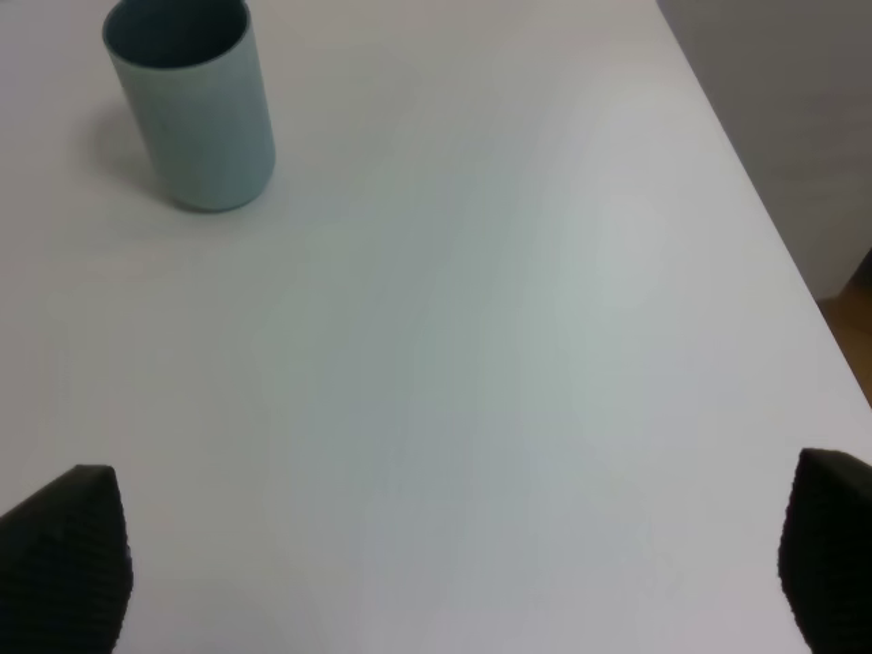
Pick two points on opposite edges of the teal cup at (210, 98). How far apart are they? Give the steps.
Real span ≈ 6.6 cm
Edges: (132, 113), (264, 88)
Apparent span = √((264 - 132)² + (113 - 88)²) = 134 px
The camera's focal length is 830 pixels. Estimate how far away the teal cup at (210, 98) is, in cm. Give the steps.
Distance from the camera = focal length × real span / apparent span = 830 × 6.6 / 134 = 40.9 cm
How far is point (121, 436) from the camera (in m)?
0.382
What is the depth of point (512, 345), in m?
0.427
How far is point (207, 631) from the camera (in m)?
0.330
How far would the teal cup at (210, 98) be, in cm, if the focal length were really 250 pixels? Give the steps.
Distance from the camera = focal length × real span / apparent span = 250 × 6.6 / 134 = 12.3 cm
